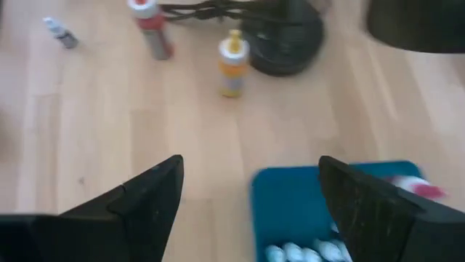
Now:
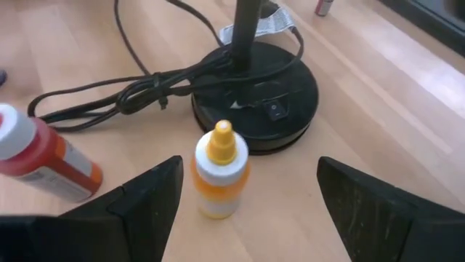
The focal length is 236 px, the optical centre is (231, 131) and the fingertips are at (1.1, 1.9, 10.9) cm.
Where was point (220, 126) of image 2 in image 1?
[235, 31]
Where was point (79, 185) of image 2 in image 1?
[163, 48]
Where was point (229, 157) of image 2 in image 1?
[237, 49]
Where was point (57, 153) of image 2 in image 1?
[159, 26]
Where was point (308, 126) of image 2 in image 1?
[304, 67]
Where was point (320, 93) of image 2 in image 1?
[325, 49]
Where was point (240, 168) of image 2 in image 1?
[243, 57]
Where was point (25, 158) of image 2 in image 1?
[148, 22]
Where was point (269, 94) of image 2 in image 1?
[289, 37]
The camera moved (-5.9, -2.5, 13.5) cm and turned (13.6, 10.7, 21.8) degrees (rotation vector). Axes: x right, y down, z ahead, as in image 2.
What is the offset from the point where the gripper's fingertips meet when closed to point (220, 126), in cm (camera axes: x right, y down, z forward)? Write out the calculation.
In image 1: (235, 31)
Lens distortion: small
With the camera's turn undone = (235, 31) rotated by (-13.6, -10.7, -21.8) degrees = (167, 103)
Parallax in x = 167 − 220 = -53 px
Pixels from centre = 167 − 231 = -64 px
Depth = (focal length × move right − pixels from centre × move ahead) / parallax = (236 × (-5.9) − (-64) × 13.5) / (-53) = (-1392.4 − (-864)) / (-53) = -528.4 / (-53) = 10.0 cm
Right of the camera = (x − centre x) × depth / focal length = (220 − 231) × 10.0 / 236 = -0.5 cm
Down from the camera = (y − centre y) × depth / focal length = (126 − 131) × 10.0 / 236 = -0.2 cm
Offset = (right, down, depth) − fingertips = (-0.5, -0.2, 10.0) − (1.1, 1.9, 10.9) = (-1.6, -2.1, -0.9) cm
Between the fingers? no
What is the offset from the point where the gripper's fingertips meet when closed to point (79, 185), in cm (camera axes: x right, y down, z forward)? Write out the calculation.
In image 1: (163, 48)
Lens distortion: small
With the camera's turn undone = (163, 48) rotated by (-13.6, -10.7, -21.8) degrees = (100, 142)
Parallax in y = 142 − 185 = -43 px
Pixels from centre = 142 − 131 = 11 px
Depth = (focal length × move down − pixels from centre × move ahead) / parallax = (236 × (-2.5) − 11 × 13.5) / (-43) = (-590 − 148.5) / (-43) = -738.5 / (-43) = 17.2 cm
Right of the camera = (x − centre x) × depth / focal length = (79 − 231) × 17.2 / 236 = -11.1 cm
Down from the camera = (y − centre y) × depth / focal length = (185 − 131) × 17.2 / 236 = 3.9 cm
Offset = (right, down, depth) − fingertips = (-11.1, 3.9, 17.2) − (1.1, 1.9, 10.9) = (-12.2, 2.0, 6.3) cm
Between the fingers? no
